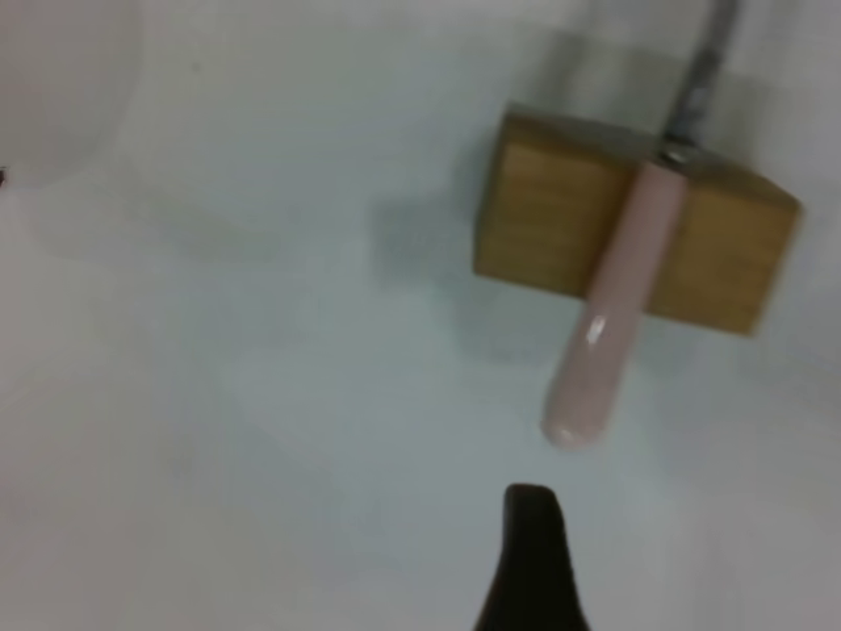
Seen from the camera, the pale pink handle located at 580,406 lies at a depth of 17.6 centimeters.
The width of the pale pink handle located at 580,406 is 1.1 centimeters.
